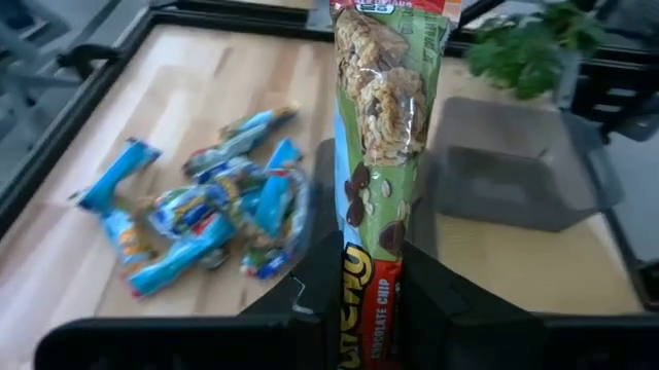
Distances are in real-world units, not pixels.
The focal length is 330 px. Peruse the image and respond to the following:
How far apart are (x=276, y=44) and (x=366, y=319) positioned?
1.979 ft

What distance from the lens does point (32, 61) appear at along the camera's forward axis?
1.291 m

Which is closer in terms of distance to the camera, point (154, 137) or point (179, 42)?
point (154, 137)

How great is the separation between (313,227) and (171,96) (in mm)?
316

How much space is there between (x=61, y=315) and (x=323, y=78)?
0.461 m

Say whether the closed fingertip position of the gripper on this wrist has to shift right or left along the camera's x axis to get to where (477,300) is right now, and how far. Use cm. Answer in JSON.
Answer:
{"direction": "right", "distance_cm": 1.7}

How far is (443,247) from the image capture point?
0.395 meters

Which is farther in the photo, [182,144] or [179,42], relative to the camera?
[179,42]

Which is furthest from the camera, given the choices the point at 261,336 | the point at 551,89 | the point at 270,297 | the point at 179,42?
the point at 179,42

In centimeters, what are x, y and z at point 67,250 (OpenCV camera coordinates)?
(-29.2, 6.9, 36.4)

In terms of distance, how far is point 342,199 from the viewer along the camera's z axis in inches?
3.57

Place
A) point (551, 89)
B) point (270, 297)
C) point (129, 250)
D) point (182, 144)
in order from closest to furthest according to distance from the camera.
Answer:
point (270, 297), point (129, 250), point (182, 144), point (551, 89)

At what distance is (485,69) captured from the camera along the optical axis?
50.4 centimetres

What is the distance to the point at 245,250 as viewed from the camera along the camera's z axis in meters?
0.377

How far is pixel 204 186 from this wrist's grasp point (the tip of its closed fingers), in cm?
30.0

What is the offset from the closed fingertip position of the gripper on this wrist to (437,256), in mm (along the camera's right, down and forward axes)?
(111, 60, 275)

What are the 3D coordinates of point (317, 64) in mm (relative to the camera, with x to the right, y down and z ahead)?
(-25, -214, 575)

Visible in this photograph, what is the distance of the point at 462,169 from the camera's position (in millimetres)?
392

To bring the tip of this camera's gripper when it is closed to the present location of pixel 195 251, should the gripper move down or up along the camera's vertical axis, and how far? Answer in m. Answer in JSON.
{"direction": "down", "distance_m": 0.045}

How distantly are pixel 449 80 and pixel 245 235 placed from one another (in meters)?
0.442

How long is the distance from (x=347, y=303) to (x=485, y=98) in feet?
1.848

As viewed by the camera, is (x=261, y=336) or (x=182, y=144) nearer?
(x=261, y=336)

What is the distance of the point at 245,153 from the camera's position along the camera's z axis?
0.448 m

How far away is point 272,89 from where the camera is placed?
0.533m

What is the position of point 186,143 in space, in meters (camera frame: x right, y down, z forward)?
(-0.201, -0.062, 0.460)

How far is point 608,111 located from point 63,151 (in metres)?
0.940

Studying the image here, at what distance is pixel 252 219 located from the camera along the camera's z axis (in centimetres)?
36.1
